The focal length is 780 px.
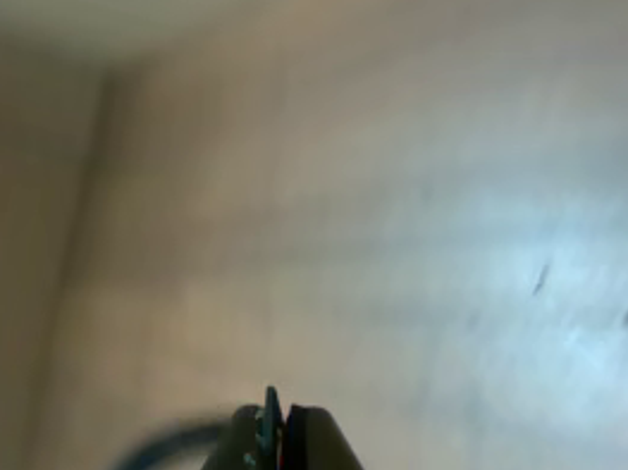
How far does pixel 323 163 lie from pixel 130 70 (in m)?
0.445

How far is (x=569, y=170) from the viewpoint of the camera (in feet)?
1.337

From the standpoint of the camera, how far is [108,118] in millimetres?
944

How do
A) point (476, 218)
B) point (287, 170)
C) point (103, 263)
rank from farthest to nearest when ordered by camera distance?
point (103, 263) → point (287, 170) → point (476, 218)

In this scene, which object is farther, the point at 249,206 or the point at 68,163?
the point at 68,163

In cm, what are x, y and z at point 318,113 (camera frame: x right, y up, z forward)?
(0.3, 9.5, 59.7)

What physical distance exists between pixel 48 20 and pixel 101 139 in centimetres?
16.3

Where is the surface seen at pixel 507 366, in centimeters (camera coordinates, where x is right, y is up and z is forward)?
(10.0, -6.7, 41.6)

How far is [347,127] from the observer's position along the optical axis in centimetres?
56.3

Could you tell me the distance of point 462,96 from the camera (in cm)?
47.9

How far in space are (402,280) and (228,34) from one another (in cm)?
36.5

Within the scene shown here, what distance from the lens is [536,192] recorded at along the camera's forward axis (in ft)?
1.383

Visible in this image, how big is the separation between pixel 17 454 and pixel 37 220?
27.5cm

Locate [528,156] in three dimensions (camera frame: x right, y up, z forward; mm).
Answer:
(118, 44, 430)

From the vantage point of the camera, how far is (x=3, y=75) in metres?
0.909

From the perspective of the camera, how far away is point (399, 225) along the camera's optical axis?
499 mm

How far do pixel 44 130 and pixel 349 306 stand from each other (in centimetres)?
57.5

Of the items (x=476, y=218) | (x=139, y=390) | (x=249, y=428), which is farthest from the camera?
(x=139, y=390)

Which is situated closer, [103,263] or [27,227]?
[103,263]

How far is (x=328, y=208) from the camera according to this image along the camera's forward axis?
1.842ft

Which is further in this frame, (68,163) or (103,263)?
(68,163)

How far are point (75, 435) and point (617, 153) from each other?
644 millimetres

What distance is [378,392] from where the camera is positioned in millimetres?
487
